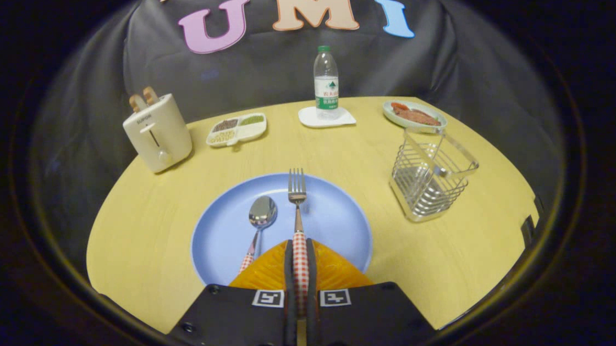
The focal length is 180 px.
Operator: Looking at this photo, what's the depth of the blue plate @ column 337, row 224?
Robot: 206 millimetres
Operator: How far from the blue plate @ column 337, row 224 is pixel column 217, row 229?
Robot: 153 millimetres
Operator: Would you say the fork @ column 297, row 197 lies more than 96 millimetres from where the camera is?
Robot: yes
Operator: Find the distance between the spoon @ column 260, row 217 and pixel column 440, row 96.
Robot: 1061 millimetres
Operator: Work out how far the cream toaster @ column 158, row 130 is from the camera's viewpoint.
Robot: 269 millimetres
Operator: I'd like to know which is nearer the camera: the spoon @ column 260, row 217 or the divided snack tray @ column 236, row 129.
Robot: the spoon
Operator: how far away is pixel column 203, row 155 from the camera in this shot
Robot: 373 millimetres
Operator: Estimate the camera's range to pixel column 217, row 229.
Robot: 203 millimetres
